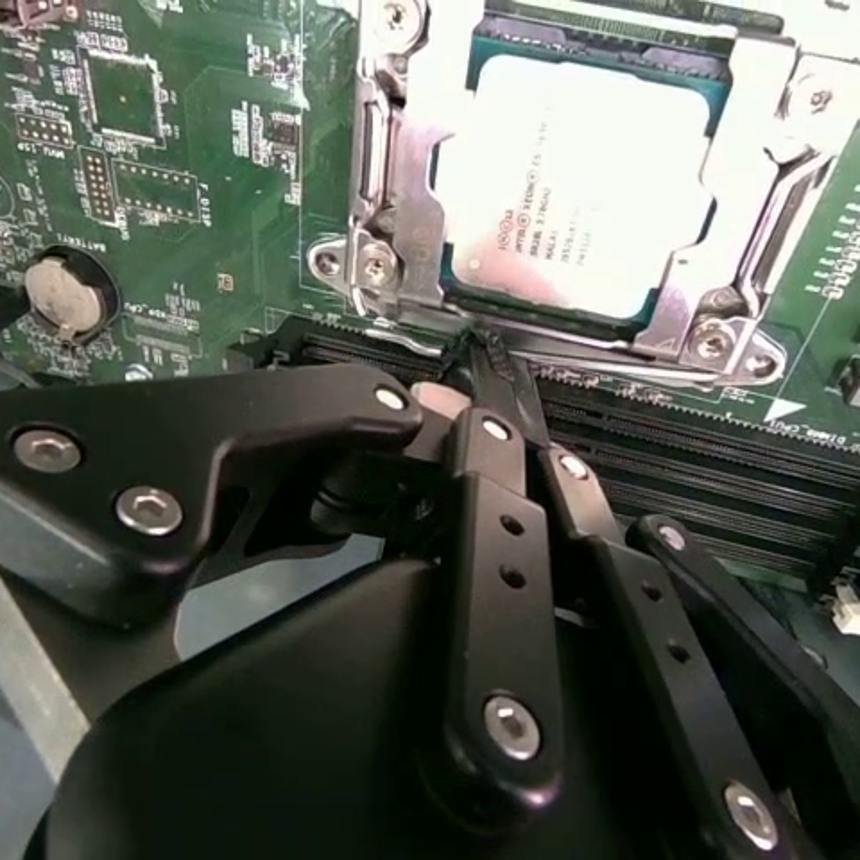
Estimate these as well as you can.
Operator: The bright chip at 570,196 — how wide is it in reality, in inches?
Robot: Approximately 1.9 inches.
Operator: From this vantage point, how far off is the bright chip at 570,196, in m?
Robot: The camera is 0.129 meters from the bright chip at 570,196.
